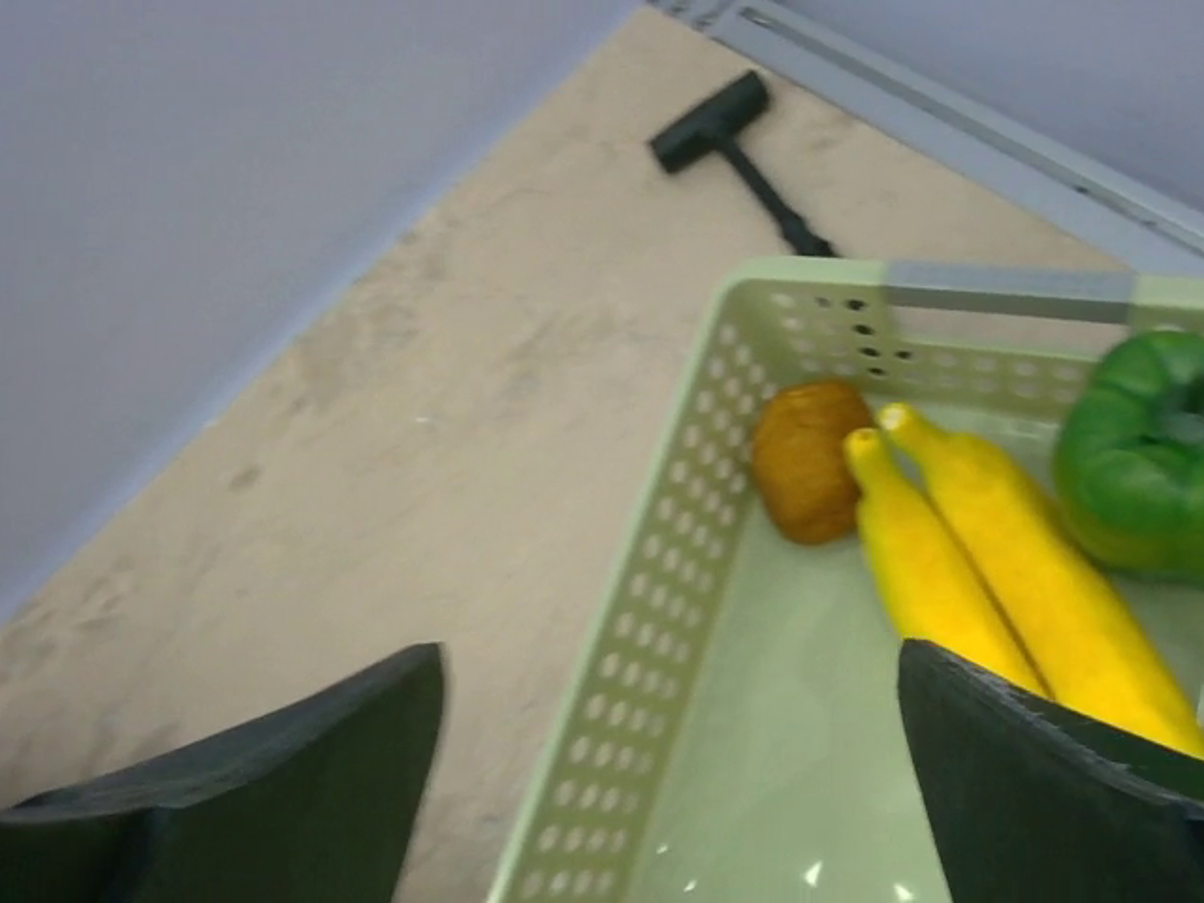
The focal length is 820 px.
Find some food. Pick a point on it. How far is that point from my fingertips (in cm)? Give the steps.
Where the fingertips would meet: pixel (665, 663), depth ≈ 14.6 cm
Food: pixel (943, 612), depth ≈ 28.0 cm
Ahead = object depth - fingertip depth = 28.0 - 14.6 = 13.4 cm
Right of the fingertips ≈ 9.3 cm
Down from the fingertips ≈ 1.6 cm
Distance = sqrt(ahead^2 + right^2 + down^2) = sqrt(13.4^2 + 9.3^2 + 1.6^2) = 16.4 cm
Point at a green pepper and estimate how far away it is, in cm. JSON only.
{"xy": [1193, 459], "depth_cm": 22.1}
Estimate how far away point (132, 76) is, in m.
0.425
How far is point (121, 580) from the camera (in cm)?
52.2
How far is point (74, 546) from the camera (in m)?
0.555
